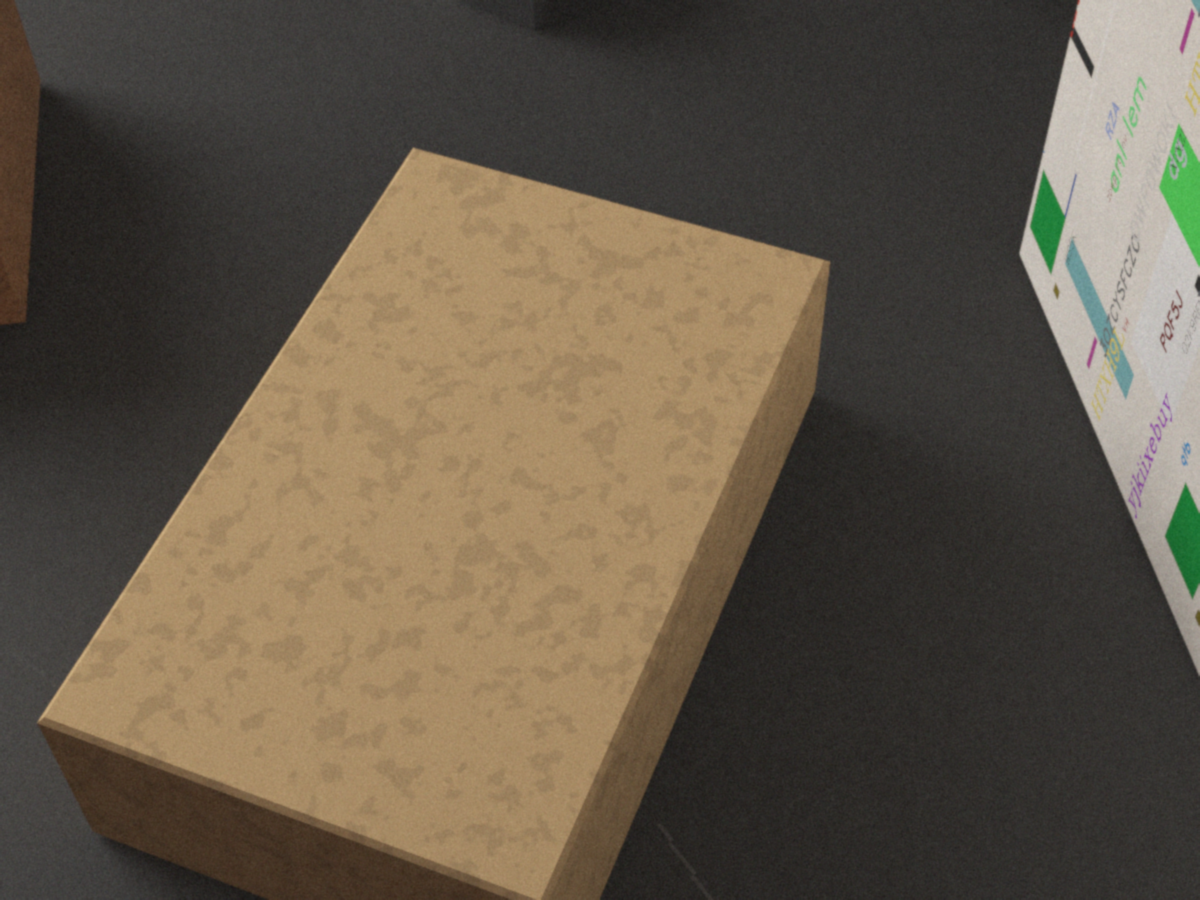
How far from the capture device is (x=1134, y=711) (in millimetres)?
279

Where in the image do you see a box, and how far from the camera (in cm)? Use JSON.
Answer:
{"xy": [451, 553], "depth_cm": 25.8}

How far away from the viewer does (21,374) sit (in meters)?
0.322

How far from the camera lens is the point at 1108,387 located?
0.989 feet

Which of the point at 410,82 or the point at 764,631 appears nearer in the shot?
the point at 764,631

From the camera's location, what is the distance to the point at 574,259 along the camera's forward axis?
291 mm

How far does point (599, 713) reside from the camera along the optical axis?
0.243m

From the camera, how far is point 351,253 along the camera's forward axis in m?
0.293

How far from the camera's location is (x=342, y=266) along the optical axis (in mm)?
291

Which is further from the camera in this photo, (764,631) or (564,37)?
(564,37)

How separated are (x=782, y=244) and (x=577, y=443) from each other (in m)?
0.085

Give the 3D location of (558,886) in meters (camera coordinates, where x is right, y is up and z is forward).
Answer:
(-0.005, -0.054, 0.231)

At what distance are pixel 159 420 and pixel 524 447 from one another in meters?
0.078

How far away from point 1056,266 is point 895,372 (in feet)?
0.106

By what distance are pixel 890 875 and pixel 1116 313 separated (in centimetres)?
9.5

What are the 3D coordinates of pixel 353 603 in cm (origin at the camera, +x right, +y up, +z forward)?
(-3.3, -2.1, 25.3)

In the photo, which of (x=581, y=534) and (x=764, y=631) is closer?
(x=581, y=534)

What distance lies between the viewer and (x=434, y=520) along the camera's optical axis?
0.262 meters
